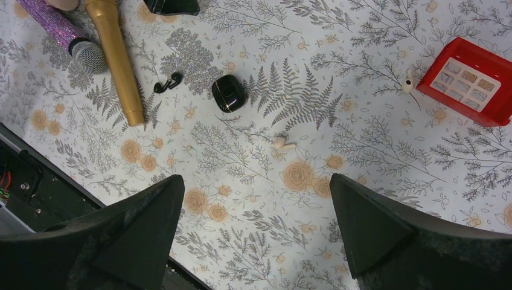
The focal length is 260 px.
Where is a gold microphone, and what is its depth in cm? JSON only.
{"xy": [107, 14], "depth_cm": 41.3}
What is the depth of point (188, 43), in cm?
41.8
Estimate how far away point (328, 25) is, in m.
0.366
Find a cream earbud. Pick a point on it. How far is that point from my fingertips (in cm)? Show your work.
Where the fingertips would meet: pixel (257, 180), depth ≈ 14.9 cm
Cream earbud: pixel (407, 84), depth ≈ 33.5 cm
Ahead = object depth − fingertip depth = 33.5 − 14.9 = 18.6 cm
Right of the fingertips ≈ 19.4 cm
Down from the fingertips ≈ -10.0 cm
Straight-line distance = √(ahead² + right² + down²) = √(18.6² + 19.4² + (-10.0)²) = 28.7 cm
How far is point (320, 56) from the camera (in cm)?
37.0
